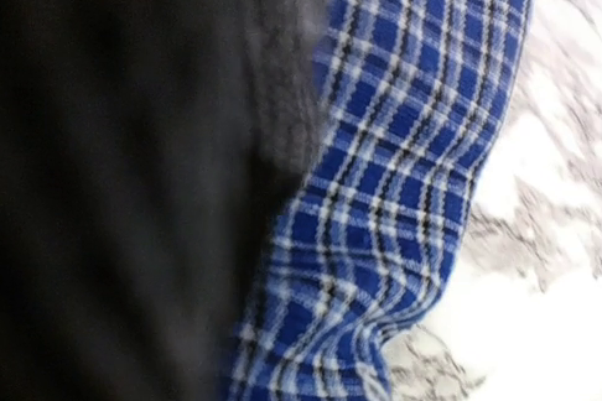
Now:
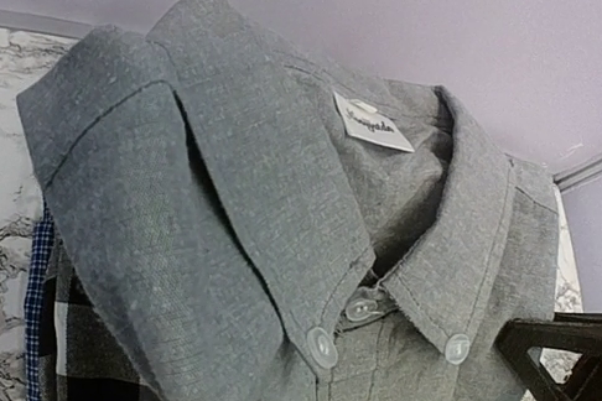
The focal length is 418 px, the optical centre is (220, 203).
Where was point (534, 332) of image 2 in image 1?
moved
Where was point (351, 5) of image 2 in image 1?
out of view
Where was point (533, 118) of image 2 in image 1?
out of view
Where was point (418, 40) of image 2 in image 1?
out of view
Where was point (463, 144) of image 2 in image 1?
out of view
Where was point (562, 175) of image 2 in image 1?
out of view
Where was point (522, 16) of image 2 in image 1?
out of view
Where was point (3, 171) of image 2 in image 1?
out of view
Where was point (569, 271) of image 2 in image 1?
out of view
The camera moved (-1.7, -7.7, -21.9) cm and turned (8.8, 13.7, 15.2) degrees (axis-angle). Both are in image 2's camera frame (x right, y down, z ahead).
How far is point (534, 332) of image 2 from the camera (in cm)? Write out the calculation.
Match in image 1: it moved, so can't triangulate
Estimated depth ~ 15.1 cm
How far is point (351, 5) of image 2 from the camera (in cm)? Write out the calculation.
Match in image 1: out of view, so can't triangulate
Estimated depth ~ 36.2 cm
